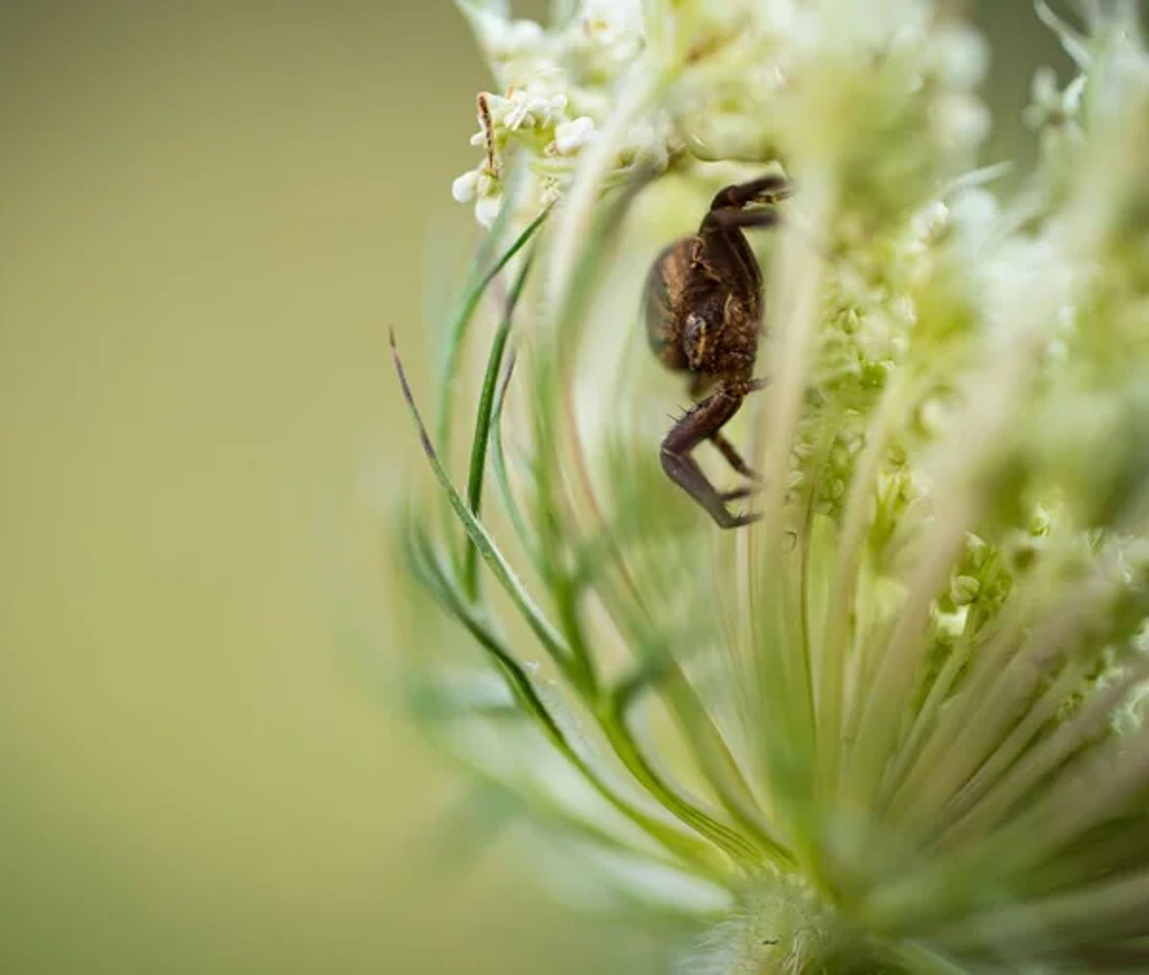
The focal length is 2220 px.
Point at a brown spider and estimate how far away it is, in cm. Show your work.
Location: (713, 334)
Edge pixels: (713, 518), (728, 188)
Size in the image = sqrt((728 - 713)^2 + (518 - 188)^2) = 330 px
True size ≈ 1.2 cm
Depth = focal length * true size / size in the image = 2220 * 1.2 / 330 = 8.1 cm
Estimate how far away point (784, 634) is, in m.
0.075
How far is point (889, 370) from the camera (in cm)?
7.3
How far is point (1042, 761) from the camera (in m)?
0.073
